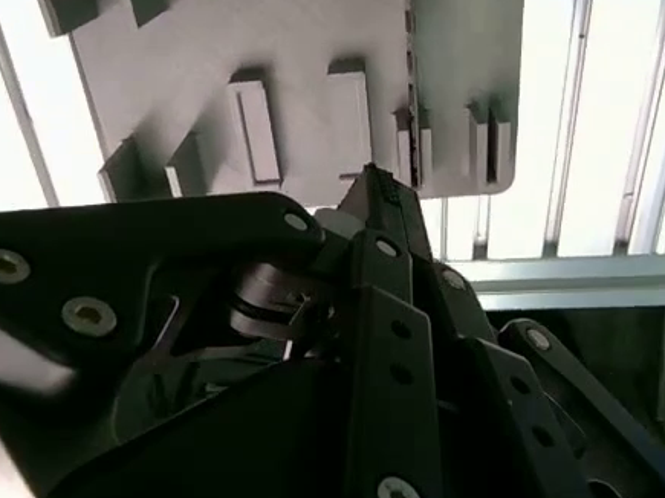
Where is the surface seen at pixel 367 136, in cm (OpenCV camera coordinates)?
(1.7, -5.4, 29.3)

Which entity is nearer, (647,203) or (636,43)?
(636,43)

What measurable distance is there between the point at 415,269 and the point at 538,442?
5.1 cm

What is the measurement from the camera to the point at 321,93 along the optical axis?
11.51 inches

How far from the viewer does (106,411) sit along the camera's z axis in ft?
0.244

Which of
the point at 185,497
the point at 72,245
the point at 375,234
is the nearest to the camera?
the point at 185,497

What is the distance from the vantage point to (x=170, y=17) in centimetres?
27.6

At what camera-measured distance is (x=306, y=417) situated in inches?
3.08

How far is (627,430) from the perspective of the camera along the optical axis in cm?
10.2

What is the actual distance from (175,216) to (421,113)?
21.6 cm

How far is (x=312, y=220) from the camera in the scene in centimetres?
11.8

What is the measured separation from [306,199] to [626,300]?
0.199 m

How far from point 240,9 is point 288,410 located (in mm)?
236

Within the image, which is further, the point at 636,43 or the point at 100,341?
the point at 636,43

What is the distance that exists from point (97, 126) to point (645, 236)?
0.991 feet

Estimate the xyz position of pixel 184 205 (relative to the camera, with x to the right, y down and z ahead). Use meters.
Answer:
(-0.025, -0.007, 0.102)

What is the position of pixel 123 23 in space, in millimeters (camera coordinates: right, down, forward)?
(-97, -104, 279)

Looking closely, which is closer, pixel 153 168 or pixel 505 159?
pixel 505 159

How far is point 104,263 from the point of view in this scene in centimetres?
8.3

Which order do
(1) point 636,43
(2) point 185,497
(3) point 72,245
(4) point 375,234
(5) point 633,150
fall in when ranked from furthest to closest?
(5) point 633,150, (1) point 636,43, (4) point 375,234, (3) point 72,245, (2) point 185,497

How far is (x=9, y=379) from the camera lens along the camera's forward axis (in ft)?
0.232

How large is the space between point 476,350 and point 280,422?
3.8 centimetres

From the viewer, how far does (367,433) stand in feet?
0.233
